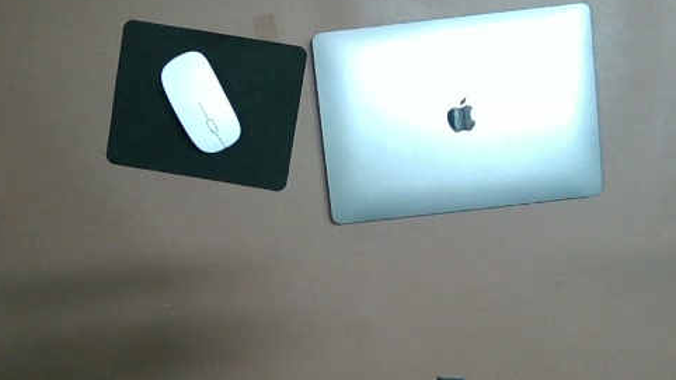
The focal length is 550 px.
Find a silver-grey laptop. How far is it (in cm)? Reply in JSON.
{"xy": [459, 114], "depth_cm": 59.5}
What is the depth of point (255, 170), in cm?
61.1
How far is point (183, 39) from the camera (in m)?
0.599
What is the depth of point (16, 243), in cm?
62.5
